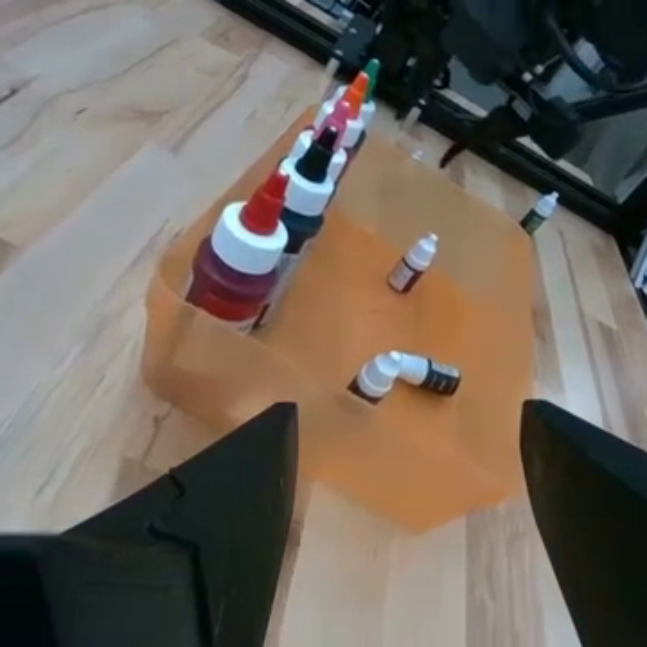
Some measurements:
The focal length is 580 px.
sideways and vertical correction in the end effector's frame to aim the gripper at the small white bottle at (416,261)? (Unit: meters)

right by 0.027 / down by 0.039

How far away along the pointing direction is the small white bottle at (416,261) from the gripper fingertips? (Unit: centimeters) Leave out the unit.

30.2

